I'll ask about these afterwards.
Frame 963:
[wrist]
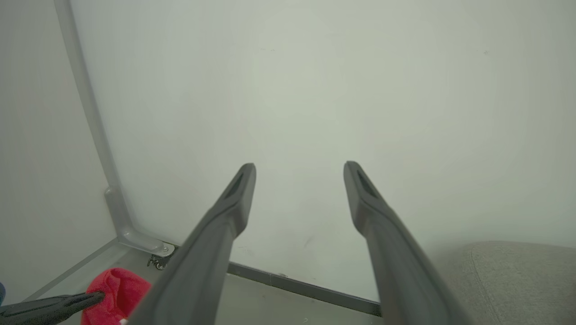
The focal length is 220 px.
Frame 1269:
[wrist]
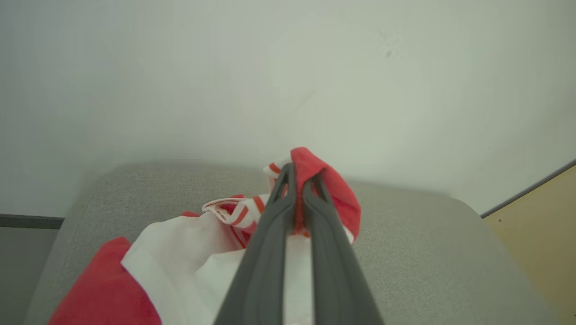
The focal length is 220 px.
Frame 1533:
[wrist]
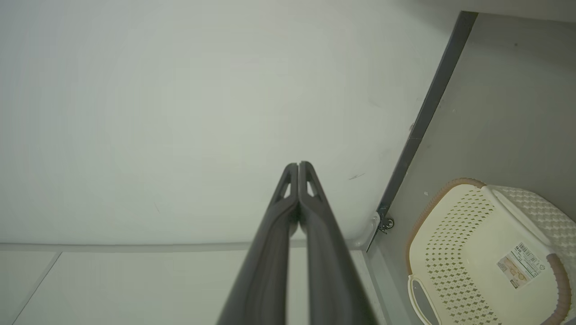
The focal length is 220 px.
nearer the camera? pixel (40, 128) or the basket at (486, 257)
The basket at (486, 257) is nearer.
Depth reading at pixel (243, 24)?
Estimated at 0.451 m.
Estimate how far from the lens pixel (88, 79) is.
It's 0.477 m away.
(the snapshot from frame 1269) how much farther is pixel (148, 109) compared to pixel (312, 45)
by 0.046 m
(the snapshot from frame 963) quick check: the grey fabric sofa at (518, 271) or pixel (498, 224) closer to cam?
That's the grey fabric sofa at (518, 271).
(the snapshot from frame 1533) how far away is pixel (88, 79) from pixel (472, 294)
They're about 0.960 m apart.
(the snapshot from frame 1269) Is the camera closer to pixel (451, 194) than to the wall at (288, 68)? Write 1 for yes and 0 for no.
0
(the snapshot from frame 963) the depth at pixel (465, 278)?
I'd say 0.306 m.
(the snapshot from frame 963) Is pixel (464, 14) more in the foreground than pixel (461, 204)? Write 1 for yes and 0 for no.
1
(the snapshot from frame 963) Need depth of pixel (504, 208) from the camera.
Roughly 0.363 m from the viewpoint.
